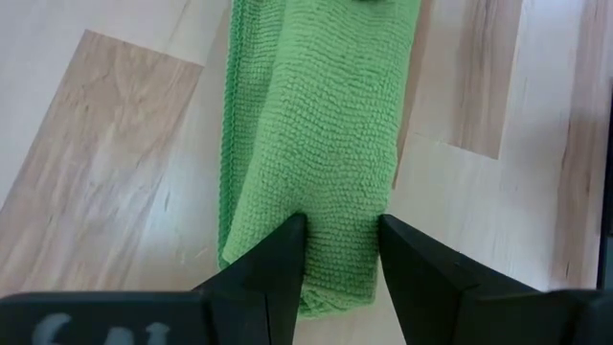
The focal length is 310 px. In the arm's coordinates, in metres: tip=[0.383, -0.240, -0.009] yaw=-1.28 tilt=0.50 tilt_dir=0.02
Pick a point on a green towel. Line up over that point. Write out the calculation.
Green towel: pixel (318, 60)
Going straight down, the gripper lands at: (337, 230)
Error right in the image ≈ -0.008 m
Error up in the image ≈ 0.057 m
Image right, in the arm's axes = (cos(yaw), sin(yaw)) = (cos(-1.28), sin(-1.28)) = (0.287, -0.958)
Image up, in the arm's axes = (-sin(yaw), cos(yaw)) = (0.958, 0.287)
Move = error right × image right + error up × image up = -0.008 × (0.287, -0.958) + 0.057 × (0.958, 0.287) = (0.052, 0.024) m
New position = tip + move = (0.383, -0.240) + (0.052, 0.024) = (0.435, -0.216) m
Distance to move = √(0.052² + 0.024²) = 0.057 m
Lined up to begin with (within 0.02 m)? 0.057 ≥ 0.02, so no
